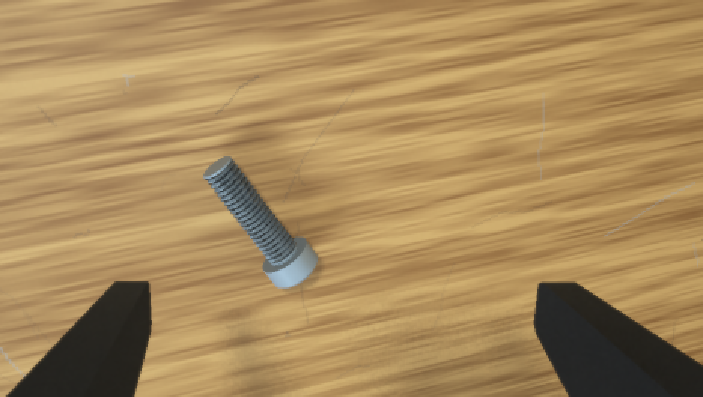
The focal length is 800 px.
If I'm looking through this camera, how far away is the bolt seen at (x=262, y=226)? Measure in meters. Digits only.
0.179
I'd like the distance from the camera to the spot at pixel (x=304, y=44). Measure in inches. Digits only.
7.2
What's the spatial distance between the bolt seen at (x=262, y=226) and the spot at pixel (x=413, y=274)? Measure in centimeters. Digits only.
4.7
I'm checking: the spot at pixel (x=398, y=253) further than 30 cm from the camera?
No.
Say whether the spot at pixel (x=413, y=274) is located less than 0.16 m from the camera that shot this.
No.
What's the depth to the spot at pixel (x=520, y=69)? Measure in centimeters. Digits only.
20.2
